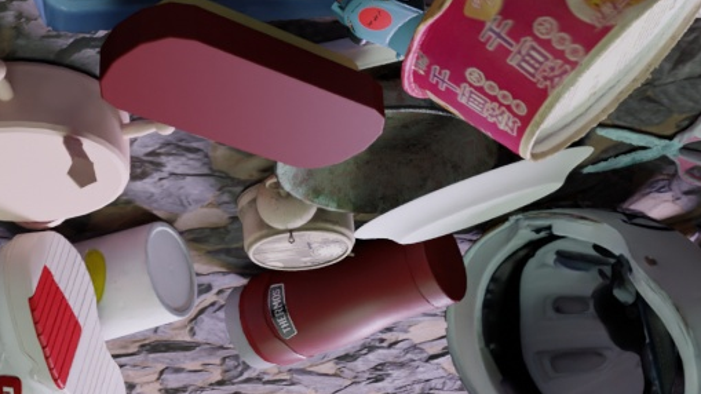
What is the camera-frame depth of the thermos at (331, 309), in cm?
109.0
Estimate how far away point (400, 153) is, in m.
0.869
